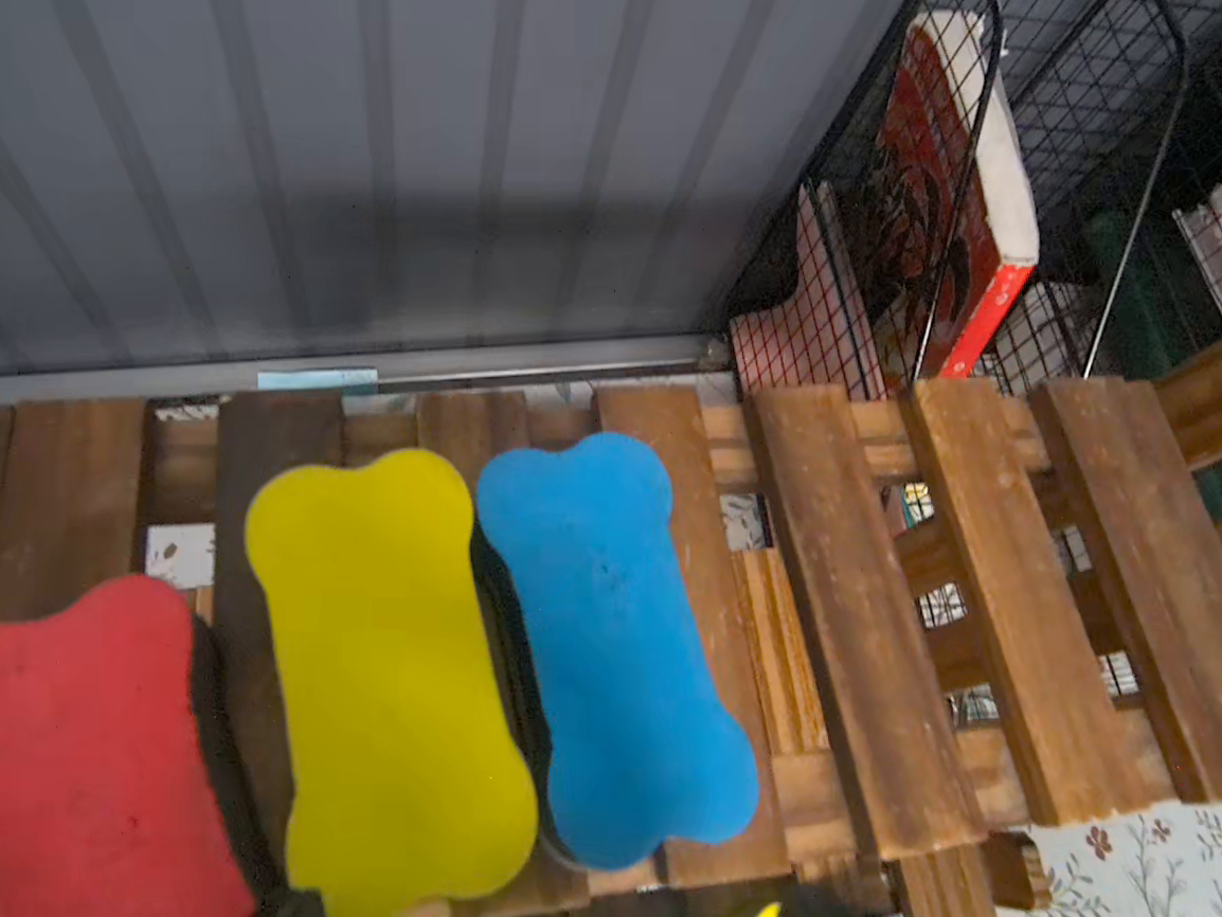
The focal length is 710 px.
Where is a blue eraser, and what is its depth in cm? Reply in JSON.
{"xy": [650, 752], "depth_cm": 11.3}
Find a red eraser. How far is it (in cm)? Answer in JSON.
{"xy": [57, 703], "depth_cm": 10.8}
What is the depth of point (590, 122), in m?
0.355
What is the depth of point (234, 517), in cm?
13.8
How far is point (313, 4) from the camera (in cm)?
28.7
